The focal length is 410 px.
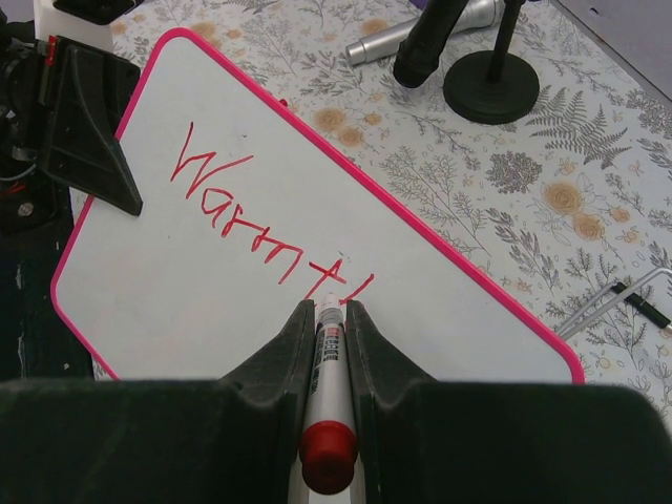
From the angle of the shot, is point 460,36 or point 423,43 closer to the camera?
point 423,43

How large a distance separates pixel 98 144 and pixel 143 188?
4.5cm

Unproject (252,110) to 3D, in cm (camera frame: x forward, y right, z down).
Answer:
(26.8, -5.5, -9.5)

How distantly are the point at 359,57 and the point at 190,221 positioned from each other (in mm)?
373

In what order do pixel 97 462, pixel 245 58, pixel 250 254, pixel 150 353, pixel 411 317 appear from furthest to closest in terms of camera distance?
pixel 245 58
pixel 150 353
pixel 250 254
pixel 411 317
pixel 97 462

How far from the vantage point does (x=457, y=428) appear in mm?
33

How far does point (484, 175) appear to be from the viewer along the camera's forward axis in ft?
1.530

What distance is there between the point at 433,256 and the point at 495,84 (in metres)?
0.369

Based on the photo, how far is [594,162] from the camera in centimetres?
46.2

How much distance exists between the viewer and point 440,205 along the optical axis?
1.493 feet

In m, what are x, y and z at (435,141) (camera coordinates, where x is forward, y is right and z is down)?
(0.494, 0.119, -0.139)

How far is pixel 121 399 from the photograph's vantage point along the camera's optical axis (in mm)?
34

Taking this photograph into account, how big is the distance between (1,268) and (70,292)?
0.648 feet

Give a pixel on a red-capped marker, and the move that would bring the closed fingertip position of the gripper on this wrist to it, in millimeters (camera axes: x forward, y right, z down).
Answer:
(328, 387), offset (-60, 0, 9)

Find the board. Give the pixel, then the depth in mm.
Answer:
(190, 293), 306 mm

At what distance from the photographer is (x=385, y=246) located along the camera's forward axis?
24.3 cm

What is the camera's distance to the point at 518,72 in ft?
1.665

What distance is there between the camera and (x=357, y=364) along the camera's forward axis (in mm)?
91

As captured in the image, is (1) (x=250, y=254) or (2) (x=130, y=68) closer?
(1) (x=250, y=254)
